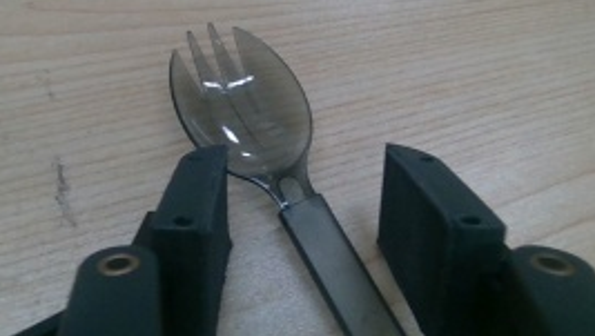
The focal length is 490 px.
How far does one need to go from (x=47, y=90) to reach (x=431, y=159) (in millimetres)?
100

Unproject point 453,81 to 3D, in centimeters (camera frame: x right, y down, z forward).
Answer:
(4.3, -2.5, 14.0)

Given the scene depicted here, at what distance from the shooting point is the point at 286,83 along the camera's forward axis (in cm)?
10.9

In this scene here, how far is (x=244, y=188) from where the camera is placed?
0.10 m

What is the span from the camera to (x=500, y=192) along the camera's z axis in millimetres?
125

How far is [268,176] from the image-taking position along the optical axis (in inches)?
3.77

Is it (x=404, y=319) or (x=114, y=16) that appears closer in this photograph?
(x=404, y=319)

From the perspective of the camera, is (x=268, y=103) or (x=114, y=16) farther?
(x=114, y=16)

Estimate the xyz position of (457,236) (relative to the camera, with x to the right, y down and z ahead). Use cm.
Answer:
(2.3, 1.0, 7.2)

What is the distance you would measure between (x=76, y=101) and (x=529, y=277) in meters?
0.11

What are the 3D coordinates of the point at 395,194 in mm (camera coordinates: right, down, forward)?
(18, 5, 92)

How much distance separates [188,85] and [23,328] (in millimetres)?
63

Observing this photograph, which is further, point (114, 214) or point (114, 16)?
point (114, 16)

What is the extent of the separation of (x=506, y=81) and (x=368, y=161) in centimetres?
5.0

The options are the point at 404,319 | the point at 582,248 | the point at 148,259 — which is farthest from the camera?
the point at 582,248

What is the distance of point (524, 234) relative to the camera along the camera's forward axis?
12.1cm

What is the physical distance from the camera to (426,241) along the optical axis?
0.08 m

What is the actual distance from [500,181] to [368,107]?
0.04m

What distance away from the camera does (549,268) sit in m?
0.07

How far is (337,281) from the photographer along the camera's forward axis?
0.10 m

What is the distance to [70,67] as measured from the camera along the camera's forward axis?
12.9 centimetres

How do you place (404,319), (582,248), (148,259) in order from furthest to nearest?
(582,248), (404,319), (148,259)
